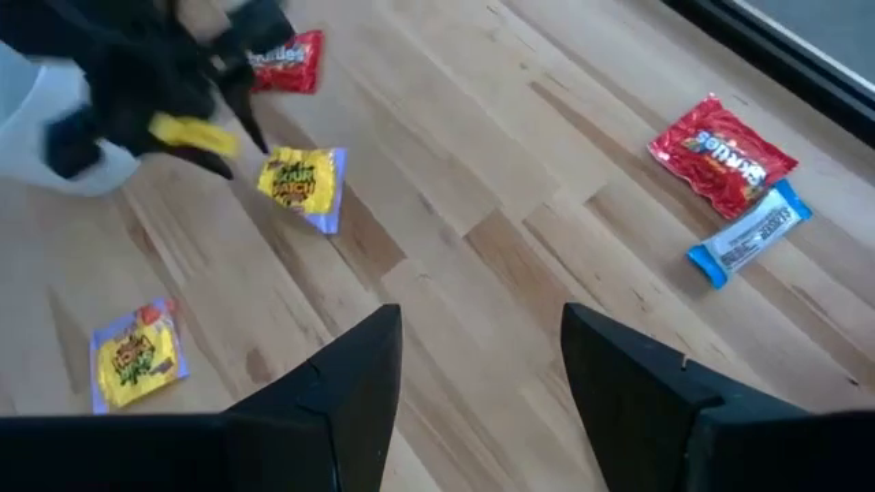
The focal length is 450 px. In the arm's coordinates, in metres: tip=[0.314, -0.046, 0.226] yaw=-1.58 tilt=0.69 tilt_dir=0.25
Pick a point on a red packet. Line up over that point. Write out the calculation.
Red packet: pixel (285, 60)
Spot straight below the gripper: (525, 365)
Gap right in the picture ≈ -0.215 m
Gap up in the picture ≈ 0.286 m
Picture right, in the arm's axes = (cos(yaw), sin(yaw)) = (cos(-1.58), sin(-1.58)) = (-0.009, -1.000)
Picture up, in the arm's axes = (-sin(yaw), cos(yaw)) = (1.000, -0.009)
Move = gap right × picture right + gap up × picture up = -0.215 × (-0.009, -1.000) + 0.286 × (1.000, -0.009) = (0.288, 0.212) m
New position = tip + move = (0.314, -0.046) + (0.288, 0.212) = (0.602, 0.166) m
Distance to move = √(0.288² + 0.212²) = 0.358 m
Already lined up (within 0.02 m)? 0.358 ≥ 0.02, so no
